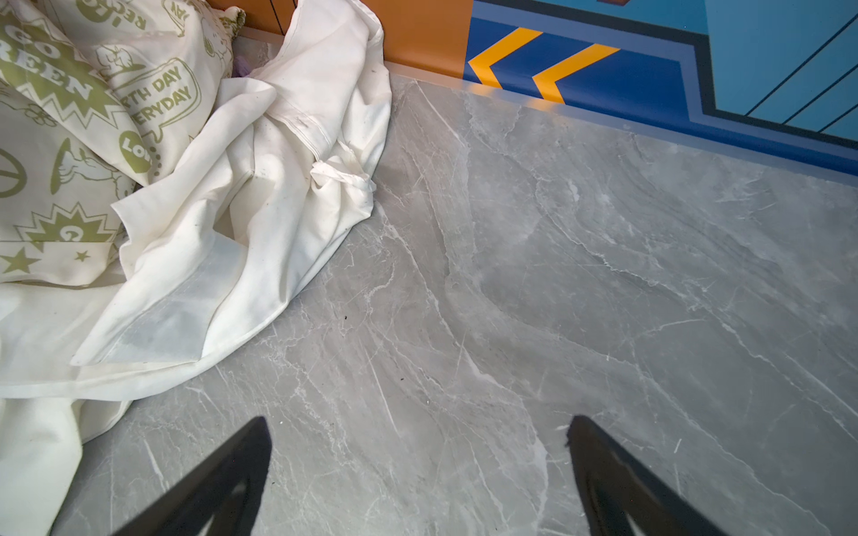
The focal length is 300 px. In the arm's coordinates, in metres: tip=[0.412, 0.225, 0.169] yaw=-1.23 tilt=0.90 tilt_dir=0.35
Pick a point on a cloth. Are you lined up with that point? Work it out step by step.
Cloth: at (269, 179)
Where the gripper would land if lowered vertically: (420, 416)
Error right in the picture ~ -0.123 m
Error up in the picture ~ 0.169 m
Picture right, in the arm's axes = (cos(yaw), sin(yaw)) = (cos(-1.23), sin(-1.23)) = (0.334, -0.942)
Picture up, in the arm's axes = (-sin(yaw), cos(yaw)) = (0.942, 0.334)
Move = error right * picture right + error up * picture up = -0.123 * (0.334, -0.942) + 0.169 * (0.942, 0.334) = (0.118, 0.172) m
Target = tip + move = (0.412, 0.225) + (0.118, 0.172) = (0.530, 0.397) m
Length of the move = sqrt(0.118**2 + 0.172**2) = 0.209 m
Lined up (within 0.02 m)? 0.209 >= 0.02, so no
